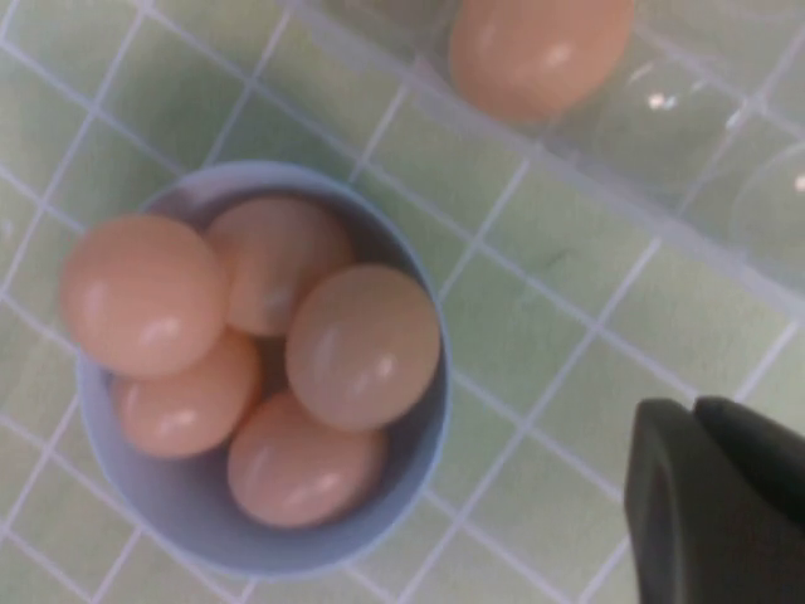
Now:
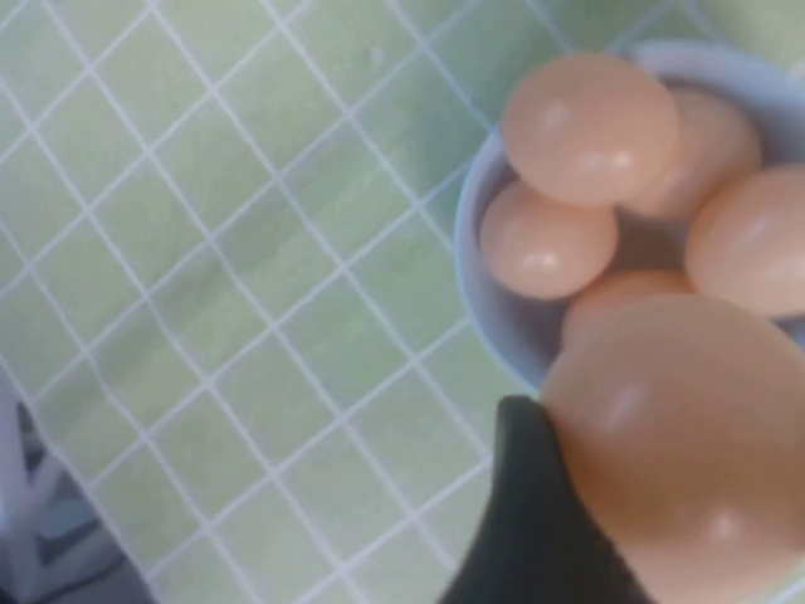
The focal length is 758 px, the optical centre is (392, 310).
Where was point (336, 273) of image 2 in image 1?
[43, 458]
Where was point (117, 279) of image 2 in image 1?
out of view
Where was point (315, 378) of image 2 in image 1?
[59, 569]
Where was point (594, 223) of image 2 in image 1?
[216, 362]
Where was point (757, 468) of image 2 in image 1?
out of view
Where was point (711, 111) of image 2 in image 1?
[283, 221]
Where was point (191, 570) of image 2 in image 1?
out of view
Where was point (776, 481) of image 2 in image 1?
out of view
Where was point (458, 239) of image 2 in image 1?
[93, 419]
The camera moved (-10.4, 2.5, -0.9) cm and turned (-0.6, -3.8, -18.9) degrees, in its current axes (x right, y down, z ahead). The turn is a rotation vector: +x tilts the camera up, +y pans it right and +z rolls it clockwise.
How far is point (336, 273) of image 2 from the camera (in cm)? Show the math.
Match in image 1: (43, 458)
Lens distortion: small
Corrected for the turn = (43, 458) rotated by (0.6, 3.8, 18.9) degrees = (75, 337)
Parallax in x = 75 - 336 = -261 px
Pixels from centre = 75 - 392 = -317 px
Depth = (focal length × move right - pixels from centre × move ahead) / parallax = (758 × (-10.4) - (-317) × (-0.9)) / (-261) = (-7883.2 - 285.3) / (-261) = -8168.5 / (-261) = 31.3 cm
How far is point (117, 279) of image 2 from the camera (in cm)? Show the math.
Match in image 1: out of view, so can't triangulate
Estimated depth ≈ 34.9 cm
